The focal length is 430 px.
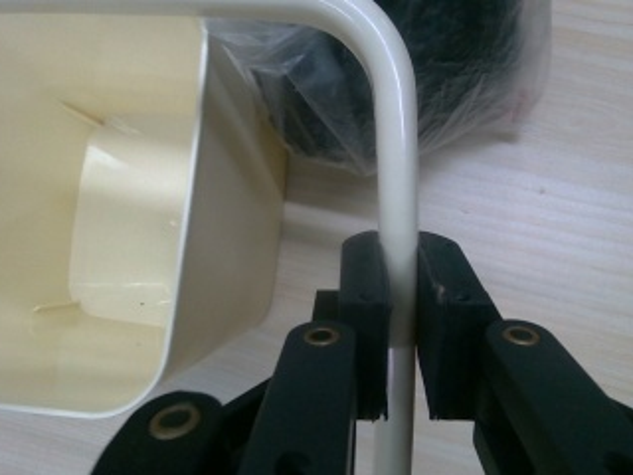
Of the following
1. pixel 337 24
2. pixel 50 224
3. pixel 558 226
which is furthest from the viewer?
pixel 50 224

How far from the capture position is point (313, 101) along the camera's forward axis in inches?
7.18

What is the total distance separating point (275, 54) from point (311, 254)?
140mm

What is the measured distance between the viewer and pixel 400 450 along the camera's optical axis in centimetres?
9.1

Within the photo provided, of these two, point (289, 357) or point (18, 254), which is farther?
point (18, 254)

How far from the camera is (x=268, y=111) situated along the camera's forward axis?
204mm

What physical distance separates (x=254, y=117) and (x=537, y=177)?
18.1cm

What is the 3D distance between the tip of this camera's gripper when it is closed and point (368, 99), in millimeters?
97

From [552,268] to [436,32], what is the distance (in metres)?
0.170

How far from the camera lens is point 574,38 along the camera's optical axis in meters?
0.267

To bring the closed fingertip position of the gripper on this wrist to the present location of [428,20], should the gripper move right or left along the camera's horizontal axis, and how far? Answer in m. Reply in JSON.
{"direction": "right", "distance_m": 0.025}

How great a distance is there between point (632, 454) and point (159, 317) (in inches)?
11.46

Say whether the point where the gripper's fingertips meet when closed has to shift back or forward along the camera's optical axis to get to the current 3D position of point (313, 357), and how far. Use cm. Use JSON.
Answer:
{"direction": "back", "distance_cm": 4.6}

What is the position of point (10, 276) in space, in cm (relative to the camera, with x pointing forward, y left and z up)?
(26.6, 17.7, -2.3)

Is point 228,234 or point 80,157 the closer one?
point 228,234

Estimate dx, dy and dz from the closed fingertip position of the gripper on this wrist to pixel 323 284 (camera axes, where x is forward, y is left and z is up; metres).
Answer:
(0.173, 0.015, -0.024)

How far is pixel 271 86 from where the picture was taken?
7.45 inches

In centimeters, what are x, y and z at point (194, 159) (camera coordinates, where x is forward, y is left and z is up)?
(14.9, 4.0, 2.6)

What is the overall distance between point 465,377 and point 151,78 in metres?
0.241

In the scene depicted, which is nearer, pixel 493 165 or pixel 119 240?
pixel 493 165

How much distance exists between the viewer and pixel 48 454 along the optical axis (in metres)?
0.308

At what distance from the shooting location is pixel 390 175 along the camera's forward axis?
0.087m

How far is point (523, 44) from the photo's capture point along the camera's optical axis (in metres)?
0.188

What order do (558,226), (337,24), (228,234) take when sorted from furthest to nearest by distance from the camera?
(558,226)
(228,234)
(337,24)

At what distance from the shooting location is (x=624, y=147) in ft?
0.842

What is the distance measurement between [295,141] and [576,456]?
0.597 feet

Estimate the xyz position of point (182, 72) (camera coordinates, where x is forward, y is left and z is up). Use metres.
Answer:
(0.239, 0.071, 0.089)
